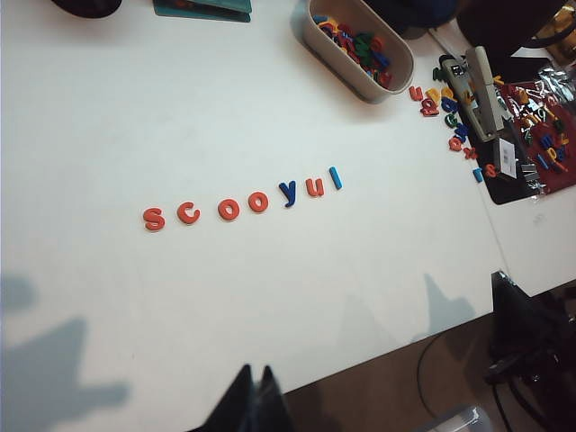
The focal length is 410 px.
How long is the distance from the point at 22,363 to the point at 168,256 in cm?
15.6

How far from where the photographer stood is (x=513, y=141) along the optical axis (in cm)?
73.3

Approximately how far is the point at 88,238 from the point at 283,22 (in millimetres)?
405

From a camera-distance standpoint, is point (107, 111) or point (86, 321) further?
point (107, 111)

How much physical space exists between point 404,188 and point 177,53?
364mm

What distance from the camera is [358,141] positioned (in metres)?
0.60

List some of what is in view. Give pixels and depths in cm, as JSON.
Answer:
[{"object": "stapler", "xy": [481, 90], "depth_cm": 69.4}]

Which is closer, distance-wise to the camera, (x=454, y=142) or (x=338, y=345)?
(x=338, y=345)

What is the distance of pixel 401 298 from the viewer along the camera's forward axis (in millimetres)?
554

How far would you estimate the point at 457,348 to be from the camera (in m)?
1.49

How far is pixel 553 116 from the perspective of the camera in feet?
2.66

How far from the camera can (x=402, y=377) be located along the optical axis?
135.5 cm

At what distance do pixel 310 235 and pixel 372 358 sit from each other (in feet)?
0.56

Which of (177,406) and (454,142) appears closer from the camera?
(177,406)

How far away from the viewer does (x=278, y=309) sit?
473 millimetres

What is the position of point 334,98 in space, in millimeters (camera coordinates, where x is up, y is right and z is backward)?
(174, 57, -601)

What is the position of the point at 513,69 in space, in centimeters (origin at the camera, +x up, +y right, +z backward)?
(28.7, 42.4, -80.0)

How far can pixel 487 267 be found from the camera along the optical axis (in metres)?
0.64
